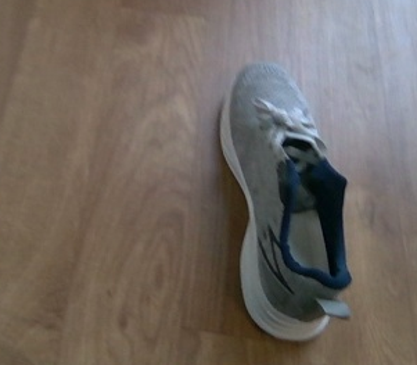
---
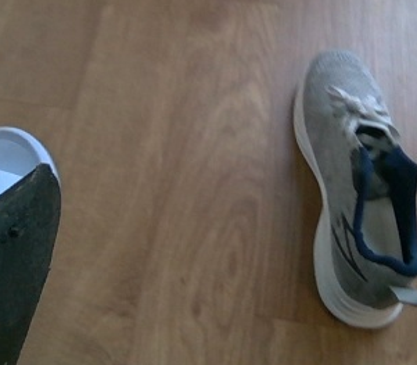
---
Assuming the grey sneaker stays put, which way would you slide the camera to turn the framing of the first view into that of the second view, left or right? Left.
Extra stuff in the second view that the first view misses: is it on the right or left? Left.
